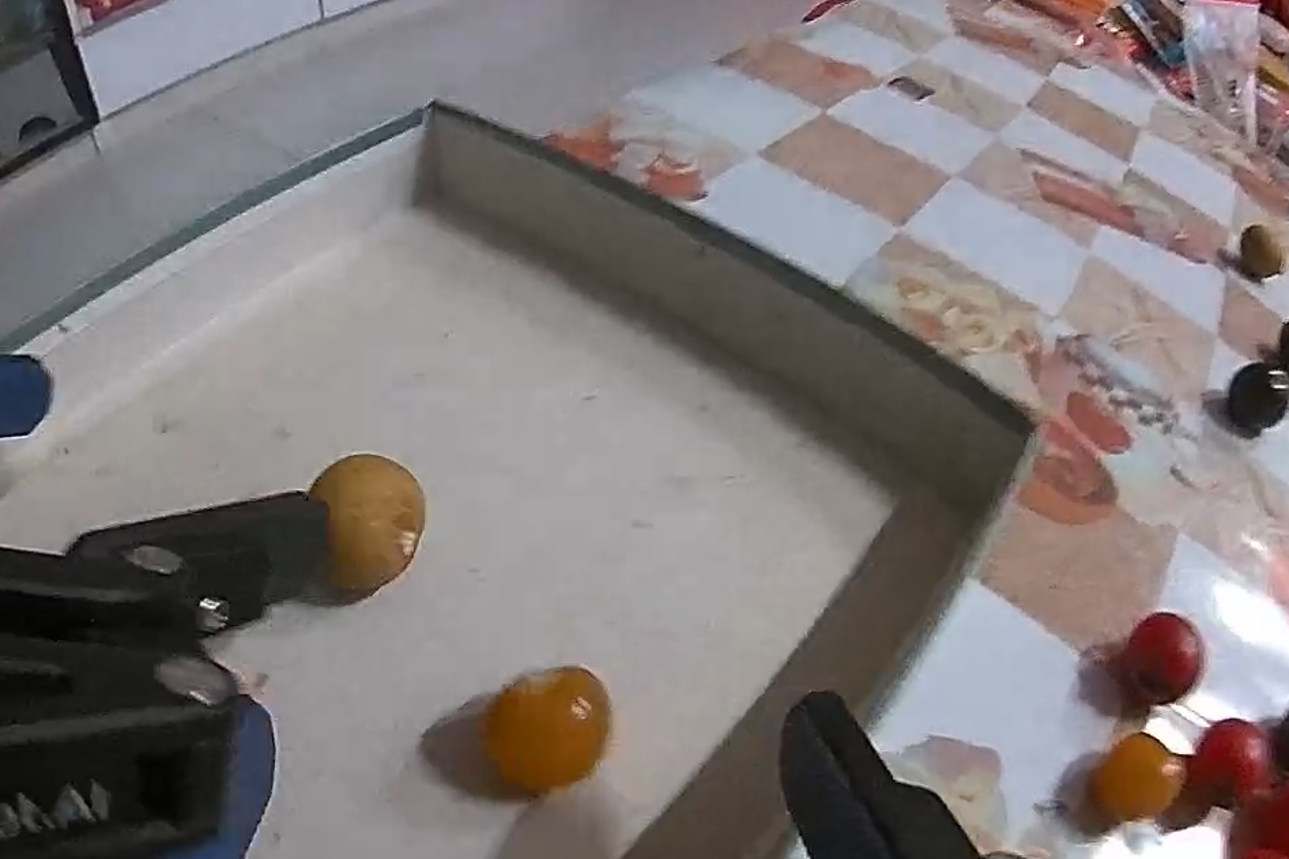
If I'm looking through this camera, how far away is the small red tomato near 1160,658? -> 149 mm
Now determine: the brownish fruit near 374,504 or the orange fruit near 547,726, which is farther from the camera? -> The brownish fruit
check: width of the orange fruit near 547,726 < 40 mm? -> Yes
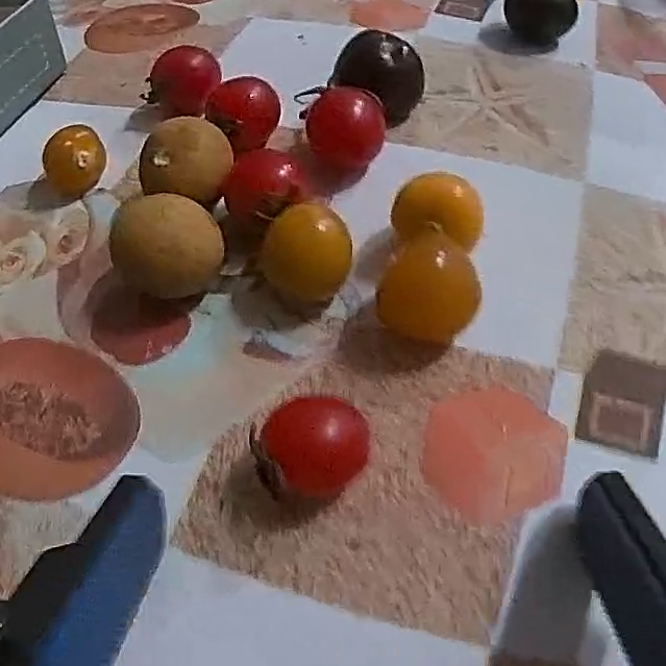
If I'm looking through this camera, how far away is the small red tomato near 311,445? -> 113 mm
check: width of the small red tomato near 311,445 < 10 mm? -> No
